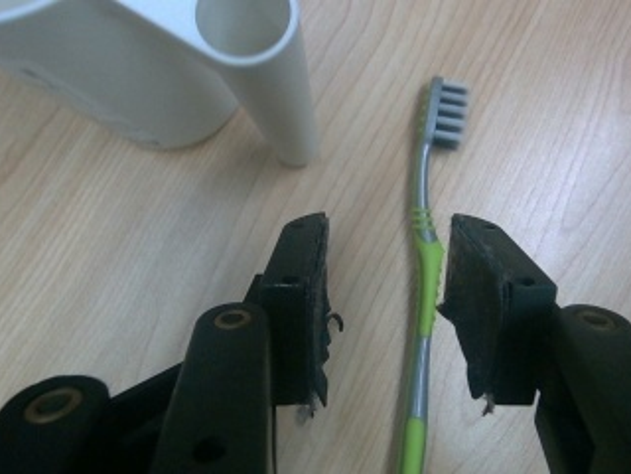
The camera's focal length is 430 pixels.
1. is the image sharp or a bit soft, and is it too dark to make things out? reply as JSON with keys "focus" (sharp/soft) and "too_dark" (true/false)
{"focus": "soft", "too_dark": false}
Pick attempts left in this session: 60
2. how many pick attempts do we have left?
60 pick attempts
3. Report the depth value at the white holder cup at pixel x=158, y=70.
~12.7 cm
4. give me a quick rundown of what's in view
A green and grey toothbrush lies on a light wood-grain surface, with its head pointing away from the camera. A white container with a narrow tube attached is at the upper left. The black gripper's two worn-looking jaws come in from the bottom, one on either side of the toothbrush handle.
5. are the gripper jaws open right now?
Yes, they're open.
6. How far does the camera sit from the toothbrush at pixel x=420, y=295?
~17.0 cm
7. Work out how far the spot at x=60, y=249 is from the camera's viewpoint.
~19.1 cm
